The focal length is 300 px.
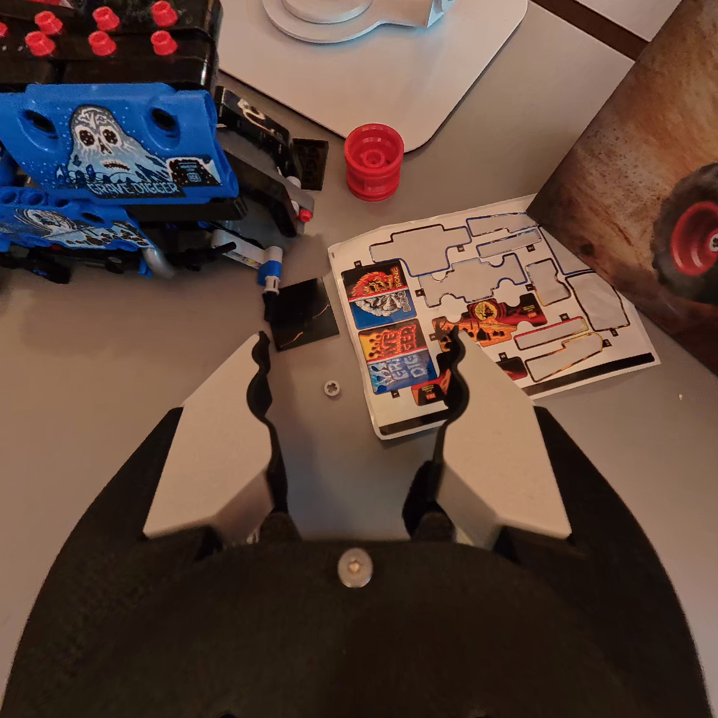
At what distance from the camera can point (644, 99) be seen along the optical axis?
0.103 m

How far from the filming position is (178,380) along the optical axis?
14.9 cm

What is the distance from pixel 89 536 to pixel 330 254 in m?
0.143

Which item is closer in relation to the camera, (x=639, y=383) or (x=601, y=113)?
(x=601, y=113)

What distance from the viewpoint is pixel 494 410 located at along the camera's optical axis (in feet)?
0.286

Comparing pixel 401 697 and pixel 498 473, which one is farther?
pixel 498 473

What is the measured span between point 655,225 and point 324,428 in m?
0.164

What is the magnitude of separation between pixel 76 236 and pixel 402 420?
0.517ft

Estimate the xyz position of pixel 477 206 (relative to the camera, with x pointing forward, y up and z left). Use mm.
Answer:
(169, 86, -66)

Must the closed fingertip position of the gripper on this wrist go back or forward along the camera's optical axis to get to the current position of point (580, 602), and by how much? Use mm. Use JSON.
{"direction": "back", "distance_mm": 103}

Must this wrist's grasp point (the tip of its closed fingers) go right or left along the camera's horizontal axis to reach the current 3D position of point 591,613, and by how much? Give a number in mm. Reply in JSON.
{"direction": "right", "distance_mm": 36}

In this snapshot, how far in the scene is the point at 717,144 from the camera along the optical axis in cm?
9.6

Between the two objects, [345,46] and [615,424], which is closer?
[615,424]

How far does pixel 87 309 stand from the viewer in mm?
158

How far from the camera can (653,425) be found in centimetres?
14.0

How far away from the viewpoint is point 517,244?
6.41 inches

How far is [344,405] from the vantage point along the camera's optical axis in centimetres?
14.5

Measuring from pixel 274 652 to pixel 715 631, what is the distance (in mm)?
188

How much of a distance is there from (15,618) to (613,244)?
0.309 metres

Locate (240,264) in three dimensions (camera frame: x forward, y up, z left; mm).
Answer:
(162, 51, 64)

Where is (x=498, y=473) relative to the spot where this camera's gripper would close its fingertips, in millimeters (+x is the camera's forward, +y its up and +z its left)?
(-83, -41, -32)

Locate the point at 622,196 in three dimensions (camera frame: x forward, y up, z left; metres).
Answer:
(0.126, 0.068, -0.110)

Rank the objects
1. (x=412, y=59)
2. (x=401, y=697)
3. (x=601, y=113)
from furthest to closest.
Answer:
(x=412, y=59)
(x=601, y=113)
(x=401, y=697)

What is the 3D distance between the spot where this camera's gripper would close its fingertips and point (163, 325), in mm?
102

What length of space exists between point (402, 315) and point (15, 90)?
148 mm

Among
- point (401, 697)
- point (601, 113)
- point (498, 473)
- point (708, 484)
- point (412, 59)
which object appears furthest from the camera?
point (412, 59)

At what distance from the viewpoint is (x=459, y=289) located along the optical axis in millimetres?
157
